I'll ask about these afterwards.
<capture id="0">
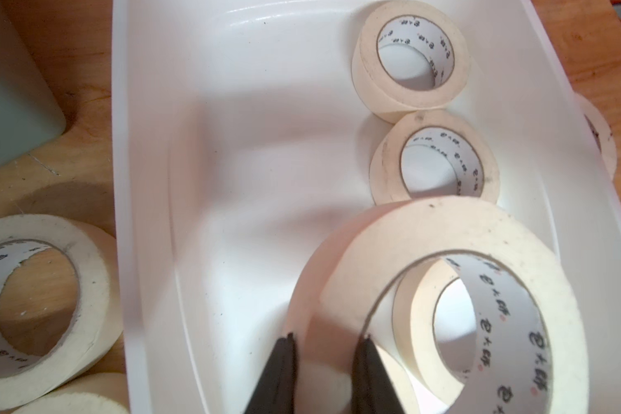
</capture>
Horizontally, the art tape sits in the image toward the right.
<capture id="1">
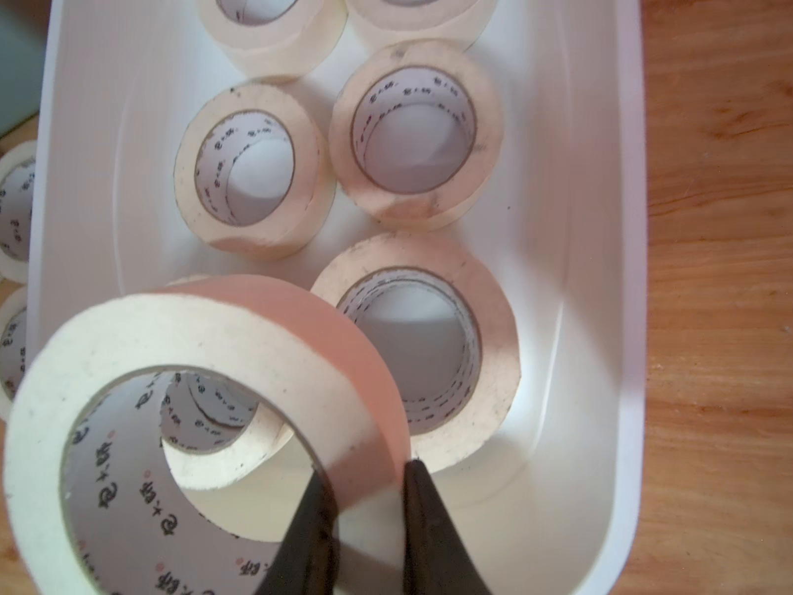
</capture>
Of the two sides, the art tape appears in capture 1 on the left.
